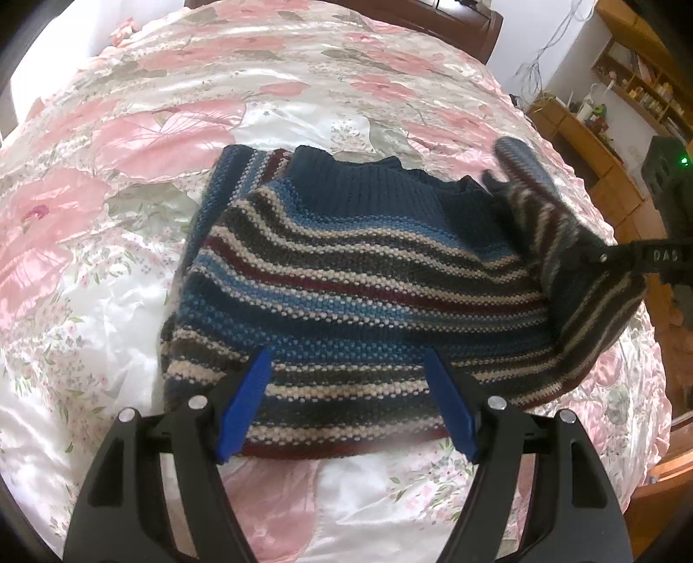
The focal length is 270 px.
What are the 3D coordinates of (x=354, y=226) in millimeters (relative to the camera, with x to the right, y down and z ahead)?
(5, -44, 198)

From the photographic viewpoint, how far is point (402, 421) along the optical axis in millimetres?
141

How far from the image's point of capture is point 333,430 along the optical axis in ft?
0.42

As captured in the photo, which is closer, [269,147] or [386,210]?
[386,210]

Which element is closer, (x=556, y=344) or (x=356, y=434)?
(x=356, y=434)

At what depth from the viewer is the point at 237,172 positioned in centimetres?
20.3

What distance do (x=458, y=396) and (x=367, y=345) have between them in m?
0.09

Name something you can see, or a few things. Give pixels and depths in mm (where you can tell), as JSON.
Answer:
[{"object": "floral bedspread", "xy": [129, 129]}, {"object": "dark wooden headboard", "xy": [455, 26]}, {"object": "striped knit sweater", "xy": [346, 277], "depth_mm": 173}, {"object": "desk", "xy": [619, 189]}]

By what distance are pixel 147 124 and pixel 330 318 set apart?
30.2cm

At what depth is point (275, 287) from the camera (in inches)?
6.14

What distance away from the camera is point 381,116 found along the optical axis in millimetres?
369

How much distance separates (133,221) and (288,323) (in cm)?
15.7

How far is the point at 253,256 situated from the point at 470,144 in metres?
0.46

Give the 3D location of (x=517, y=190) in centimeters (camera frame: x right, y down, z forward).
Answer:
(16.1, -9.0, 20.5)

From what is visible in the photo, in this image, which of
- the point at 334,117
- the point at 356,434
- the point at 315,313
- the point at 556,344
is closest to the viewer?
the point at 356,434

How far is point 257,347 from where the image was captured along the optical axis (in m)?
0.10

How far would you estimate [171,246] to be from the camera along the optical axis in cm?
16.5

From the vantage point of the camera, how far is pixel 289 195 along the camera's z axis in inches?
7.34
